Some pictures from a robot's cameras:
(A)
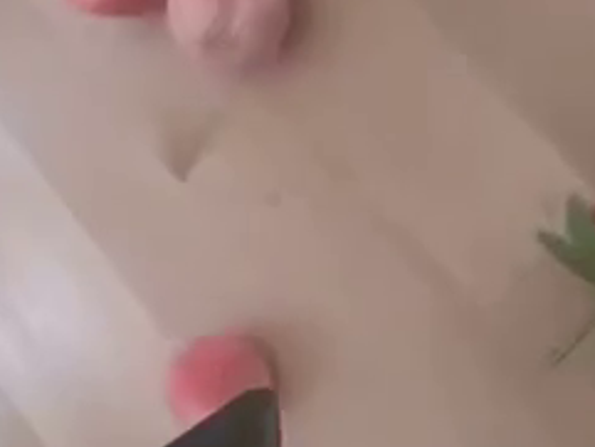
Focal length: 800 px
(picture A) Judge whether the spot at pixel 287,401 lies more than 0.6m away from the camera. No.
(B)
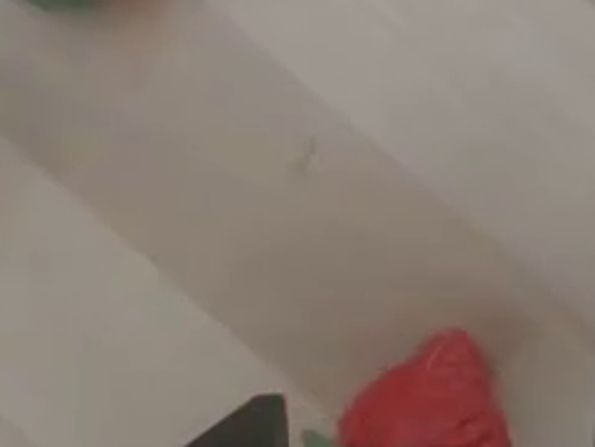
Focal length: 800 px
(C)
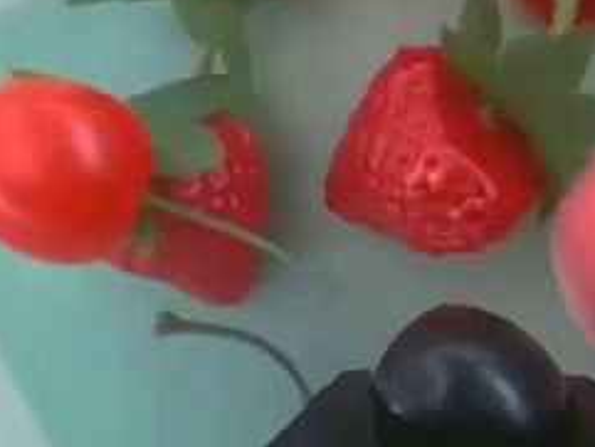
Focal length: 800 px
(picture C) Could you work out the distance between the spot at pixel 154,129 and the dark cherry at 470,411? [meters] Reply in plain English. Roughly 0.064m in a straight line.
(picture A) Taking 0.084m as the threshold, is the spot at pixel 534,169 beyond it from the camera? Yes.
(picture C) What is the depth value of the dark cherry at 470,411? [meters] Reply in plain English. About 0.090m from the camera.
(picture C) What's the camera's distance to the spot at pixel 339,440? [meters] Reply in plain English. 0.082m.
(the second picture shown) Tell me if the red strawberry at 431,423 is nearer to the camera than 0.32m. Yes.
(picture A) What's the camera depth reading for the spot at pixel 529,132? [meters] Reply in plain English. Roughly 0.196m from the viewpoint.
